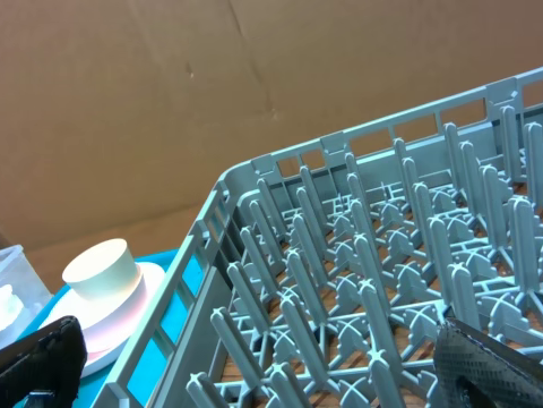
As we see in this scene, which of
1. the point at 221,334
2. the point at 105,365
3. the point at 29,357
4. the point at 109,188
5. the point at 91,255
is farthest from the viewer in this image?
the point at 109,188

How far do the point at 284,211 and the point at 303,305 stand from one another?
0.542 feet

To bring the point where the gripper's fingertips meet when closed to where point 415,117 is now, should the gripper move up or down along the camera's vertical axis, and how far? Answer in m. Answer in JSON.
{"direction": "up", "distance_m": 0.129}

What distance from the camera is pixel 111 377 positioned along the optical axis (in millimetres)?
223

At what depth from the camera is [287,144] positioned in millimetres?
610

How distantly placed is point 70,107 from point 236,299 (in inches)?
20.57

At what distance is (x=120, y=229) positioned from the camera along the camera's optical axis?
0.763m

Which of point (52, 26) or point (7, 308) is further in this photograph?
point (52, 26)

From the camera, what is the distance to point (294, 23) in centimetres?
51.4

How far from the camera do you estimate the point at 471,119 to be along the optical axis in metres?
0.433

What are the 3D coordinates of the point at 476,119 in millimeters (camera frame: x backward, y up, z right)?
(-432, 98, 238)

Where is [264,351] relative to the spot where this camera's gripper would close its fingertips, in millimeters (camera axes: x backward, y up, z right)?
(-214, -90, -3)

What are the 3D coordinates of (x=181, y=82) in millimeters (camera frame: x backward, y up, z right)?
(-591, 198, -146)

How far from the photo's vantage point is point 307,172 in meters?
0.403

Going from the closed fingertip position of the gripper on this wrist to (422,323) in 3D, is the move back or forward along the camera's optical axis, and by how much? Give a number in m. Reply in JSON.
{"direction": "forward", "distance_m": 0.167}

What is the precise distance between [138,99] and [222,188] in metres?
0.289

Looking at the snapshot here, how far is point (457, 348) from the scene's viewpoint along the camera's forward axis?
0.087 m

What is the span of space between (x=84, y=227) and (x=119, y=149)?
24.9 cm

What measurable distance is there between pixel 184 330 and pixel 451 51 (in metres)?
0.480

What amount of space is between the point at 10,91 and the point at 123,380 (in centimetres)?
68.1

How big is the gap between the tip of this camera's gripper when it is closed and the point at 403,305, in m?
0.242

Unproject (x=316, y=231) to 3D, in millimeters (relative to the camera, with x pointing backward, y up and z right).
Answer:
(-402, -30, 48)

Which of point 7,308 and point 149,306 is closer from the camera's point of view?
point 149,306

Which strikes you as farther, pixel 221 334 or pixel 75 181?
pixel 75 181

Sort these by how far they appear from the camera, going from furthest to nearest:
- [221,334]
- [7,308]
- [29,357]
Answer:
[7,308]
[221,334]
[29,357]

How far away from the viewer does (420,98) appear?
0.532 m

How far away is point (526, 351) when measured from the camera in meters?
0.230
